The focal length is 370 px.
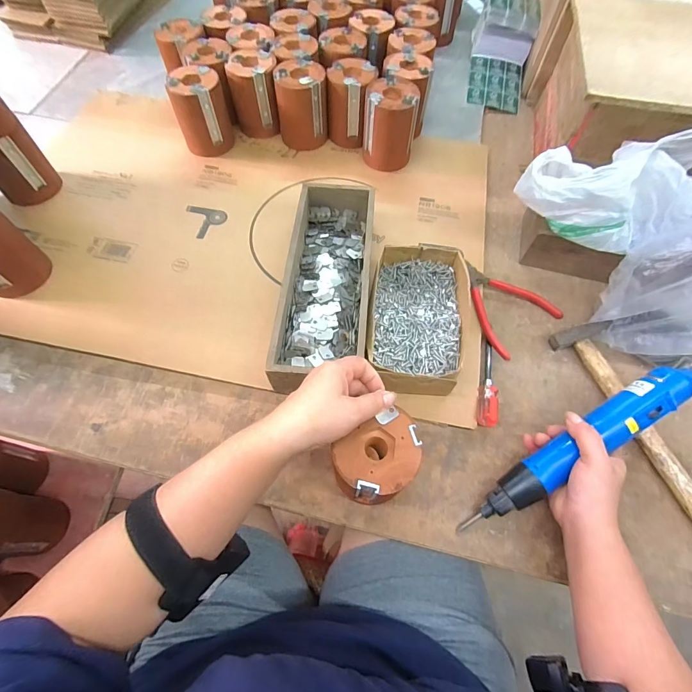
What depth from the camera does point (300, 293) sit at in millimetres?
469

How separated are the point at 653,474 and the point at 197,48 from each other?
85.7 centimetres

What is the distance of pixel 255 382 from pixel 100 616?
10.25 inches

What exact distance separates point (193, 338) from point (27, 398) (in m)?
0.196

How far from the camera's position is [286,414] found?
0.920 ft

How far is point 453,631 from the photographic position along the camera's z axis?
37.2cm

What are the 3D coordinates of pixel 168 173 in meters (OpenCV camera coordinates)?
(-0.289, -0.281, 0.603)

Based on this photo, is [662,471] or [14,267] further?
[14,267]

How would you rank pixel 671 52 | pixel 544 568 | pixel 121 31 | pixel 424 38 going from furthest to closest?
pixel 121 31, pixel 424 38, pixel 671 52, pixel 544 568

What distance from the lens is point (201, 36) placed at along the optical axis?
0.599 meters

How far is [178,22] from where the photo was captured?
0.618 metres

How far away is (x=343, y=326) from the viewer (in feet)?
1.452

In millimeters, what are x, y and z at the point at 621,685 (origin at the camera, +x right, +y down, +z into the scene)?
(196, 242, 263)

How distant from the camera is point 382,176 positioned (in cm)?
60.5

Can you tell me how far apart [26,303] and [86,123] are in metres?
0.384

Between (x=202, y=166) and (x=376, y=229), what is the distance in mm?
311

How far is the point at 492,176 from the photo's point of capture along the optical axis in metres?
0.628

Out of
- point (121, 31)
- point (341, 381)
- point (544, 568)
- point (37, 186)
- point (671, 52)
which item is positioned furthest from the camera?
point (121, 31)

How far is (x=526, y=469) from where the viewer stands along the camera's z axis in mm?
372

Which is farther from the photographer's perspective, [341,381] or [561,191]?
[561,191]

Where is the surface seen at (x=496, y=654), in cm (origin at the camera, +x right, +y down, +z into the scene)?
(15.2, 31.2, 37.4)

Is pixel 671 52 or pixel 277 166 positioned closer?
pixel 671 52

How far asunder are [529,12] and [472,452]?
81.6 cm
